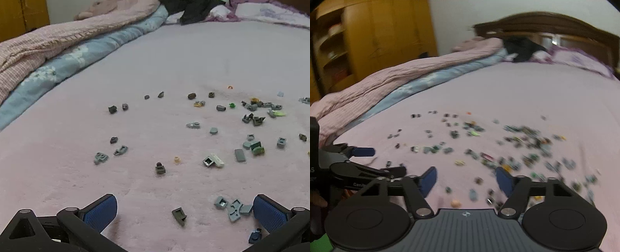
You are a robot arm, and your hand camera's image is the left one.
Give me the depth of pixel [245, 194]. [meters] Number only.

0.152

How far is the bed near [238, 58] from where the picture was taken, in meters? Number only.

0.464

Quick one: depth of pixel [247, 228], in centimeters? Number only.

12.7

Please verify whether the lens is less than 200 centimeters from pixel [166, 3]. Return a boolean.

True

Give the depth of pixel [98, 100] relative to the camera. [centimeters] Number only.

36.2

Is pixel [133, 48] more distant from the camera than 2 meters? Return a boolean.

False

